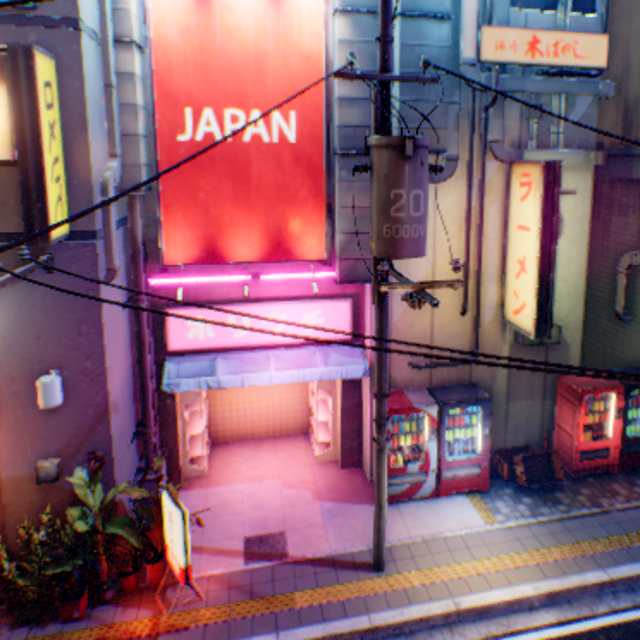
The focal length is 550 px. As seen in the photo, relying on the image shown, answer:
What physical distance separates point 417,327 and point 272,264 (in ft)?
10.9

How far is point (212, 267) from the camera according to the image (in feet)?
37.0

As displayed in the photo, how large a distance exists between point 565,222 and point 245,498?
8980 millimetres

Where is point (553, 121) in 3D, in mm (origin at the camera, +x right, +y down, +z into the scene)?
(4912, -4185, 10690)

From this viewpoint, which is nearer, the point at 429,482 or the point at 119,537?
the point at 119,537

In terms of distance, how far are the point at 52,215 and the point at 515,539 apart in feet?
30.9

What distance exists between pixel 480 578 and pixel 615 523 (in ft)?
10.5

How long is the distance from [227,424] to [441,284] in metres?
9.07

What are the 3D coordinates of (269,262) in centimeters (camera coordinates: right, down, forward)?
(-92, -115, 1063)

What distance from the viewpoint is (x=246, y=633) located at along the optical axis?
889cm

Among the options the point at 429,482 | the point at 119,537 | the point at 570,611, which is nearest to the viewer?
the point at 570,611

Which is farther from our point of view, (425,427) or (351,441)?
(351,441)

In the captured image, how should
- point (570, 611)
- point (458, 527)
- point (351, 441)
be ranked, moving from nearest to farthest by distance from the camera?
point (570, 611)
point (458, 527)
point (351, 441)

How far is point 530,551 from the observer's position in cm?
1008

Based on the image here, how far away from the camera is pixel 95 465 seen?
8.94 meters

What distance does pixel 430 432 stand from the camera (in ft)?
37.0

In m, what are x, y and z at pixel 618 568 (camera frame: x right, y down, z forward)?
(5.18, 4.24, 9.53)

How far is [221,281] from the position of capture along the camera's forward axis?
11368 mm

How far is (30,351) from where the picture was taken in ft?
29.3

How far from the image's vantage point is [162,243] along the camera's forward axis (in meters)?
10.3

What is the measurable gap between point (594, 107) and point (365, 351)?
7.24 m

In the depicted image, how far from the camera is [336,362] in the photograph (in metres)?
11.7

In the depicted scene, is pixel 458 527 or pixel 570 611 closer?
pixel 570 611
